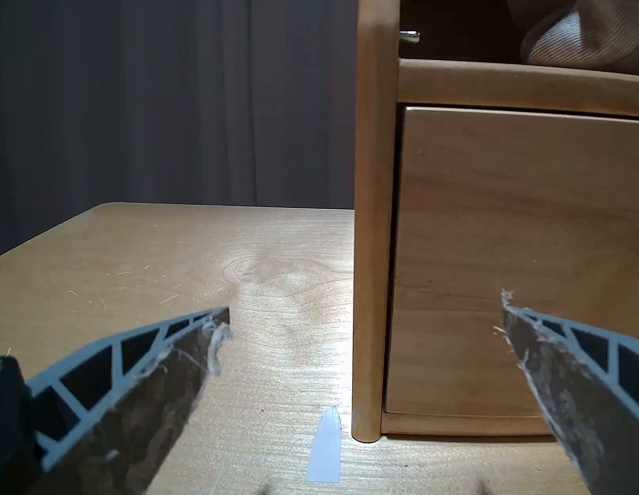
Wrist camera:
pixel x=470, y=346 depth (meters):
0.162
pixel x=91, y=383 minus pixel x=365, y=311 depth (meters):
-0.083
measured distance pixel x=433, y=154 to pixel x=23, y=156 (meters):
1.145
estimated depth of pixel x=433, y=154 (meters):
0.132
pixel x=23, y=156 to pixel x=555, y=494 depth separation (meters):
0.778
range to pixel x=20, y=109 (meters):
0.885
